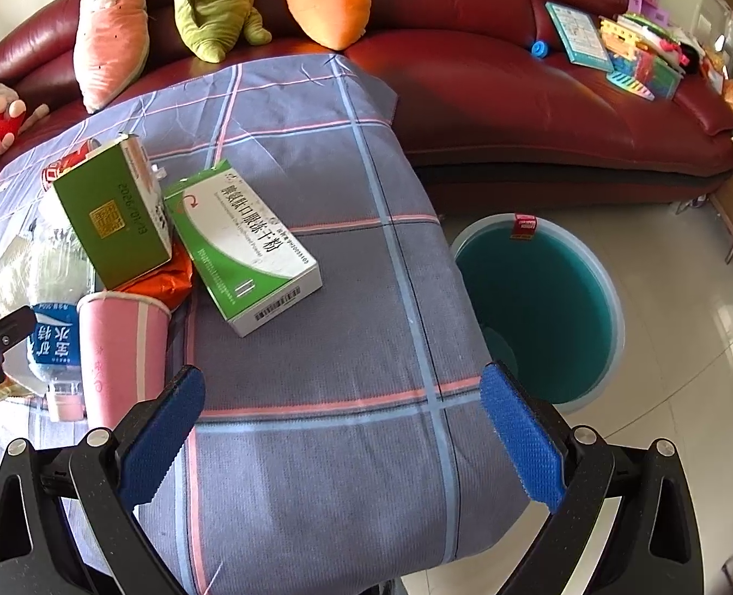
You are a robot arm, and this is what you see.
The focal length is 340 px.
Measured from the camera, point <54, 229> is 7.7 inches away.
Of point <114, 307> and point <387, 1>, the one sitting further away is point <387, 1>.
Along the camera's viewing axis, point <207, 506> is 6.6 inches out.
